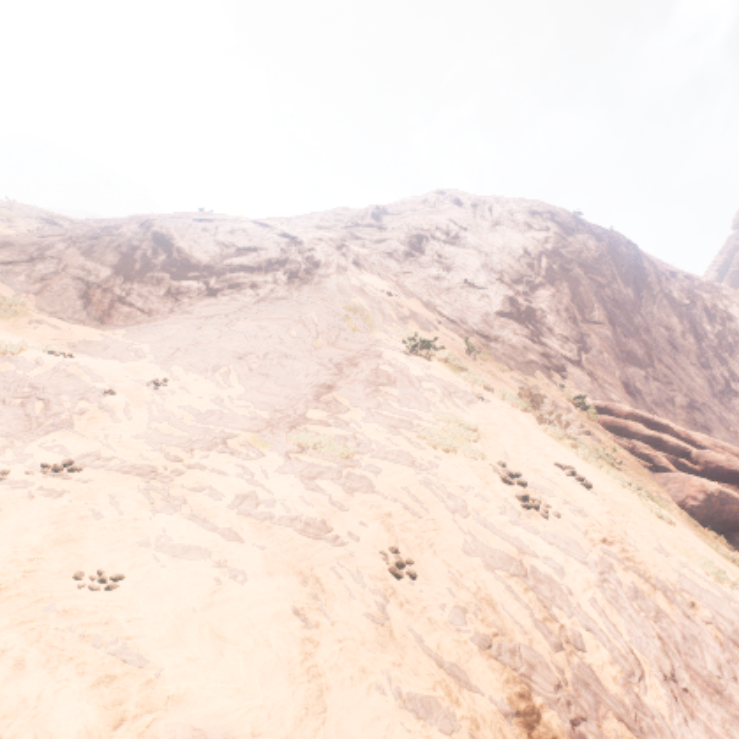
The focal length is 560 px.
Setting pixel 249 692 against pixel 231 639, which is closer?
pixel 249 692

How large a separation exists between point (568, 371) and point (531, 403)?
31.8 feet

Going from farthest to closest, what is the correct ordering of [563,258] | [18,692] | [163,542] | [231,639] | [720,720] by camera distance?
[563,258], [720,720], [163,542], [231,639], [18,692]

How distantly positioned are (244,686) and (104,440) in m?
6.41

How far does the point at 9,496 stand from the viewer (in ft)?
23.0

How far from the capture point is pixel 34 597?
5.14 m

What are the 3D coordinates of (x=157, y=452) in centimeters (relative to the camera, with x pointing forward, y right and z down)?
(967, -377, 145)

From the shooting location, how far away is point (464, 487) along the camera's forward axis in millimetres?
10175

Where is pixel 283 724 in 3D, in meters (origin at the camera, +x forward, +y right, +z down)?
(4.75, -0.74, 2.86)

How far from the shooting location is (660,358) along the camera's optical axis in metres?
37.7

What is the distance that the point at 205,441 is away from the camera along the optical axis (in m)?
10.5

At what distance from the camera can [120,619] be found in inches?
203

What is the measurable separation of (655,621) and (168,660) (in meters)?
7.11

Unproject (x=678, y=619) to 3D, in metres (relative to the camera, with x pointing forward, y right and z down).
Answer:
(9.27, 4.41, 3.62)

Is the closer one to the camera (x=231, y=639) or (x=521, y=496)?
(x=231, y=639)

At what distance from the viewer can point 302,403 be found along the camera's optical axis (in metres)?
13.2

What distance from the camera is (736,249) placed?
7404 cm

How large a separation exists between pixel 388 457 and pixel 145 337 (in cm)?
991

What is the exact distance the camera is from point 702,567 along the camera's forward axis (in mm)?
11434

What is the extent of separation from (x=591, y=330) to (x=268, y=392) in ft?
77.9

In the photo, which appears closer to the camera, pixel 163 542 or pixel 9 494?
pixel 163 542

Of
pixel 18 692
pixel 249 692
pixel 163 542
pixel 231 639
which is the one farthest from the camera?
pixel 163 542

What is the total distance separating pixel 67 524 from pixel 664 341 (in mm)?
44239
